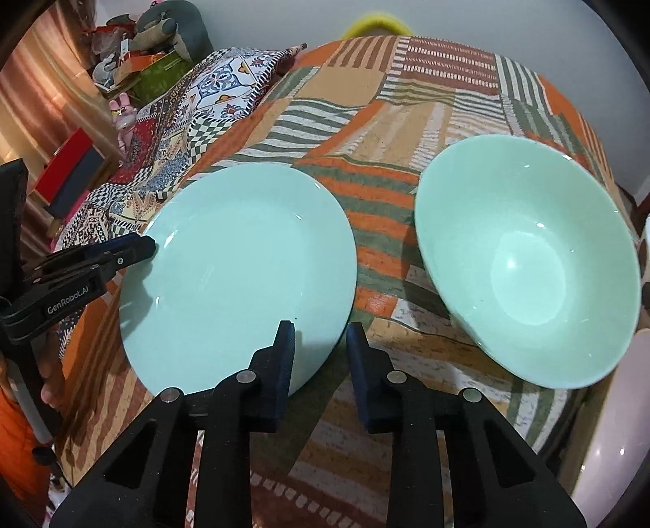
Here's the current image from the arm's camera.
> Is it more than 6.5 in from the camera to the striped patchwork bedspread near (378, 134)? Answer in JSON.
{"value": true}
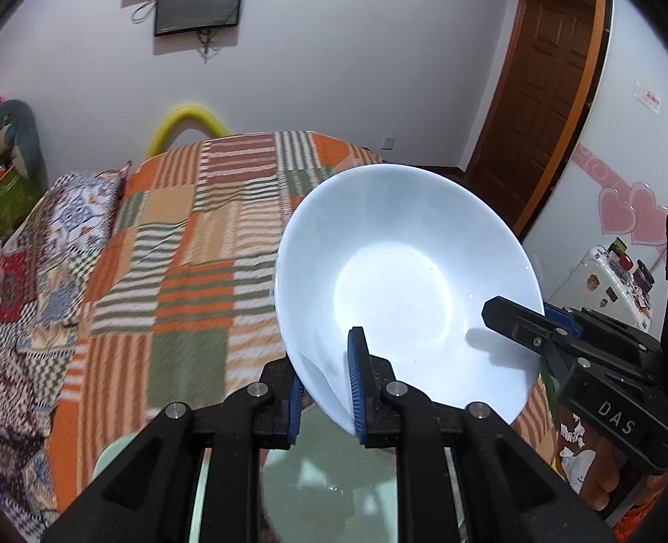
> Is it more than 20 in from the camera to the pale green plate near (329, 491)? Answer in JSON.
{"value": false}
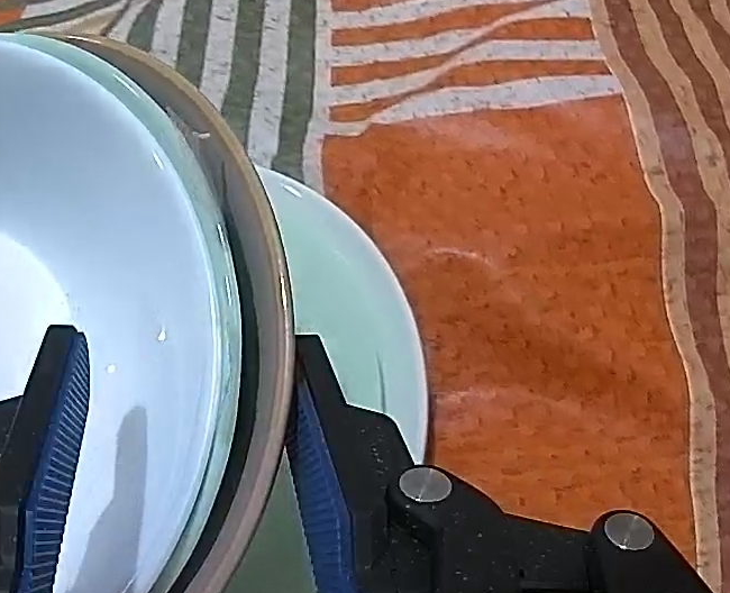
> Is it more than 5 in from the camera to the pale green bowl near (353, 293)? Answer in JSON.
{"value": true}
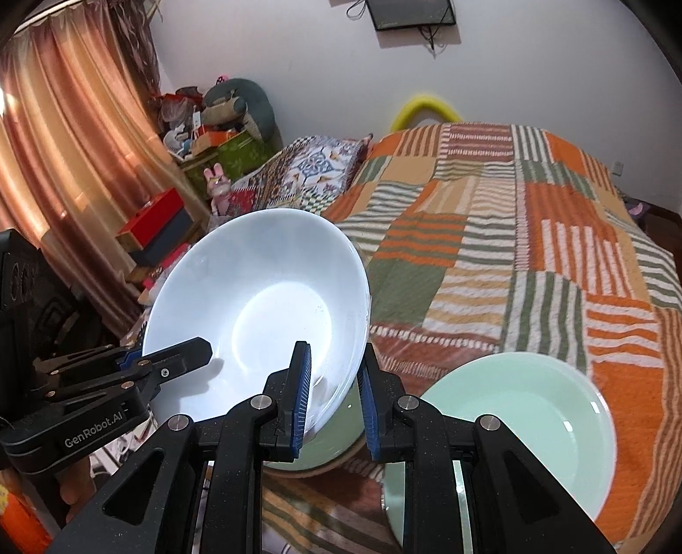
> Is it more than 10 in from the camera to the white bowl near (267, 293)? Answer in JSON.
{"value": false}
